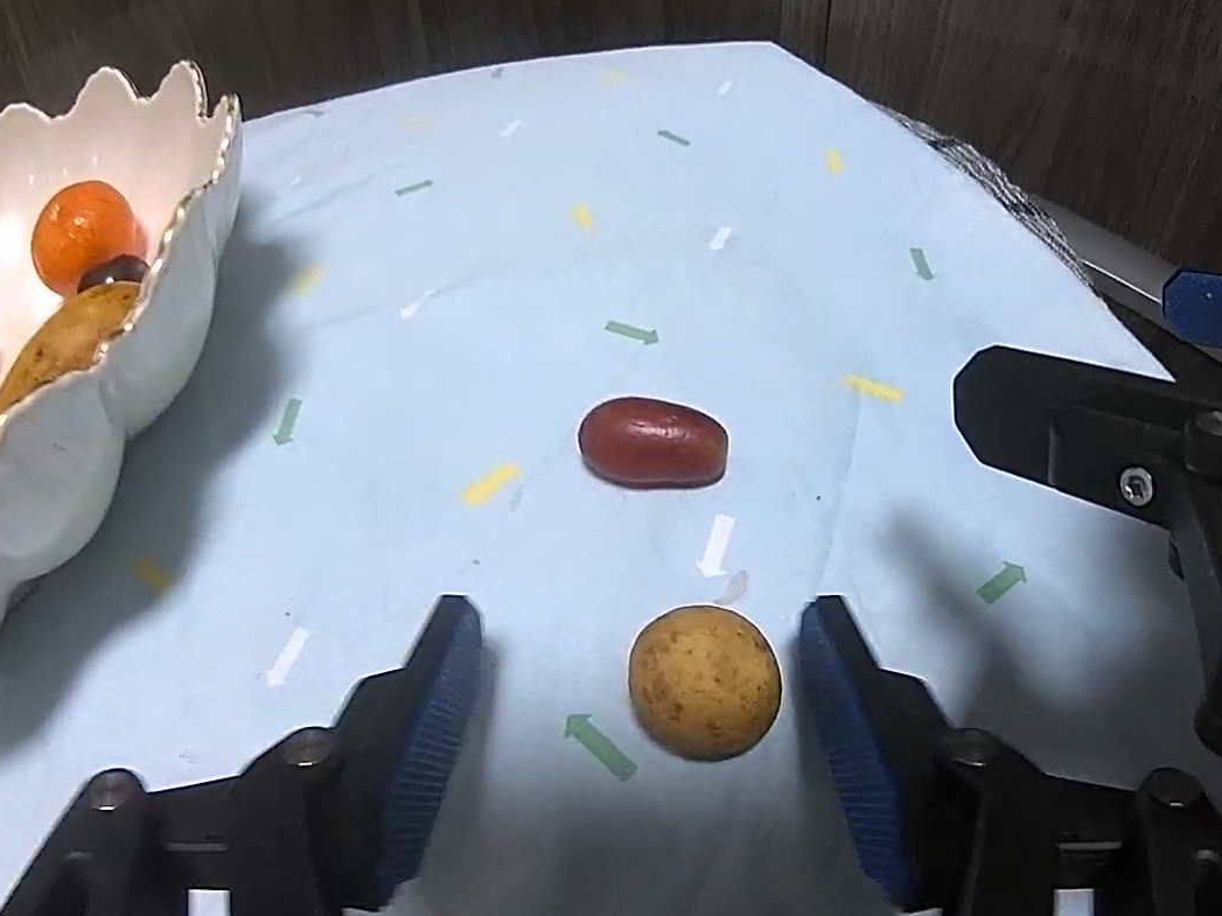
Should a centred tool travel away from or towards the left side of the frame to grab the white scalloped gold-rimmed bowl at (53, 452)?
Towards.

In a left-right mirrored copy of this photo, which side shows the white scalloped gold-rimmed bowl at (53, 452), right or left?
Right.

